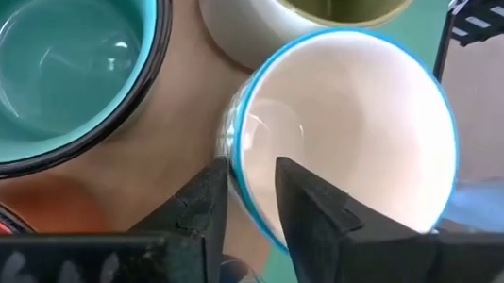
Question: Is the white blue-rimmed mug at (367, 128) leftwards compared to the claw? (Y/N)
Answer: N

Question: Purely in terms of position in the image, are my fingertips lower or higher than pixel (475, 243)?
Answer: The fingertips are higher in the image.

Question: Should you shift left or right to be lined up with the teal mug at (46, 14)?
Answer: For alignment with the teal mug at (46, 14), the direction of travel is left.

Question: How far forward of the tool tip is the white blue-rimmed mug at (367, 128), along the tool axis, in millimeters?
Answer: The approach depth from the fingertips to the white blue-rimmed mug at (367, 128) is about 40 millimeters.

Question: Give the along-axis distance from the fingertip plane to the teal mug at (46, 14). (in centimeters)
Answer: Along where the gripper points, the separation between its tips and the teal mug at (46, 14) is 8.9 centimeters.

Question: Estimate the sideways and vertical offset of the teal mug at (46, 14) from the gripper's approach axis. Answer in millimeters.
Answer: In the tool frame, pointing the fingers straight at the teal mug at (46, 14) calls for a shift of 114 millimeters left and 51 millimeters up.

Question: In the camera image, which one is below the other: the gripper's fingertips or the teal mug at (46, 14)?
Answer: In the camera image, the gripper's fingertips are below the teal mug at (46, 14).

